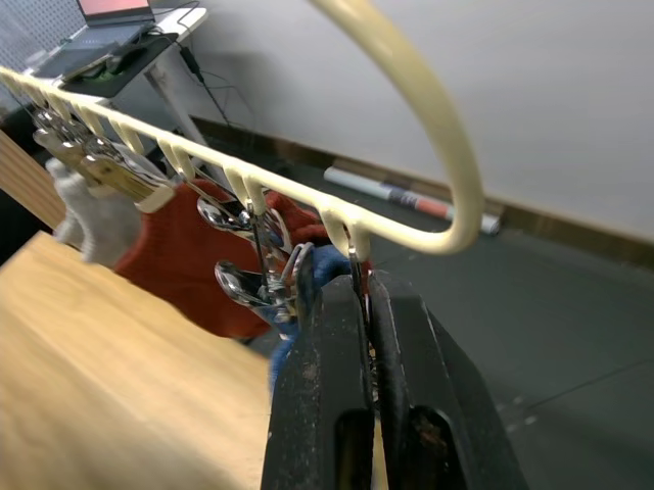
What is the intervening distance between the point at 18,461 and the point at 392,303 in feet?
1.55

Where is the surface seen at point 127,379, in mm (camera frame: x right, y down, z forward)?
(-204, 139, 403)

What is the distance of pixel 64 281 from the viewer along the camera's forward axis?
1.679 feet

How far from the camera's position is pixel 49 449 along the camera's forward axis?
0.38 metres

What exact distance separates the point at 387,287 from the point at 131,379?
1.324 ft

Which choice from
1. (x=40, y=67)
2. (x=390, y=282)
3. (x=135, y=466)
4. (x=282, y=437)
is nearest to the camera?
(x=282, y=437)

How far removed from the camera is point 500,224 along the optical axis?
1.22 metres

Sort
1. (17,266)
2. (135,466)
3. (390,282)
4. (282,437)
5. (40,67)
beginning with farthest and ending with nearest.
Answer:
(40,67), (17,266), (135,466), (390,282), (282,437)

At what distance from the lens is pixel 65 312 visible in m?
0.48

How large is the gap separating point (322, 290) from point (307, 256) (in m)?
0.02

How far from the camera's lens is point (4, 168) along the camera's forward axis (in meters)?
0.45

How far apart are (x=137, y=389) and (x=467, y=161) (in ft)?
1.38

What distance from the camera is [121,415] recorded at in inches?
14.96

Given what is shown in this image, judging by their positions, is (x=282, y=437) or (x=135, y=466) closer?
(x=282, y=437)

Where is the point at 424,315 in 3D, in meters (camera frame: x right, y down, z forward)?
(0.018, 0.014, 0.075)

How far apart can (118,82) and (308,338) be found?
1082mm

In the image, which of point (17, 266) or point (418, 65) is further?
point (17, 266)

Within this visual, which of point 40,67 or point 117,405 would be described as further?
point 40,67

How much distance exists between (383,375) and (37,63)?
159.5cm

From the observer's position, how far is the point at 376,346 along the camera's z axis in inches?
2.96

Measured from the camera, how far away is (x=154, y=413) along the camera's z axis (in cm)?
37.3

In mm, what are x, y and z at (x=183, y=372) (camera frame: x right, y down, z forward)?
(-143, 128, 392)

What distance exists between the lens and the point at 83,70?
3.342ft
